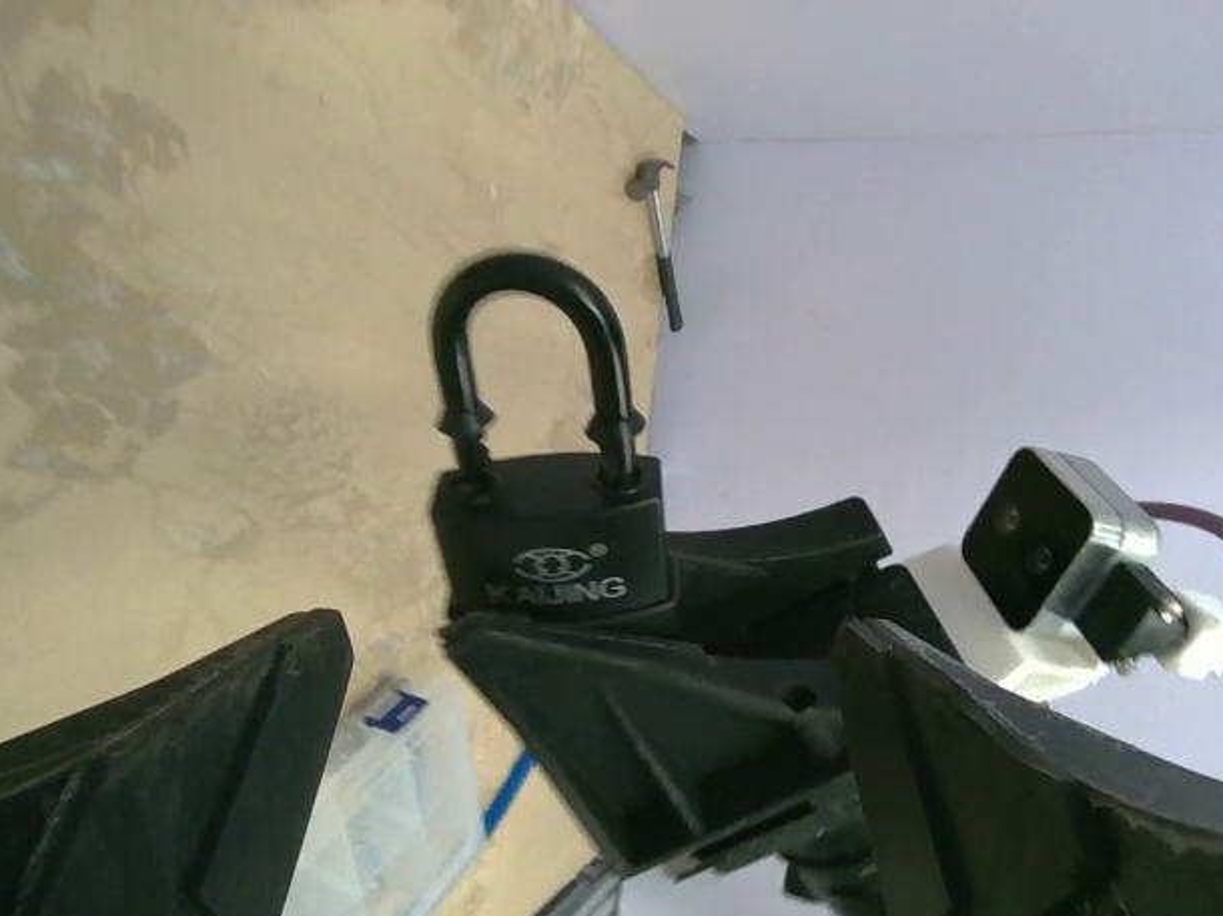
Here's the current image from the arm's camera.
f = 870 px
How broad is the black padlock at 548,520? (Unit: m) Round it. ~0.04 metres
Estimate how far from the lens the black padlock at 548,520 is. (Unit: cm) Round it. ~19 centimetres
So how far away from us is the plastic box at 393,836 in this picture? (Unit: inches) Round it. ~18 inches
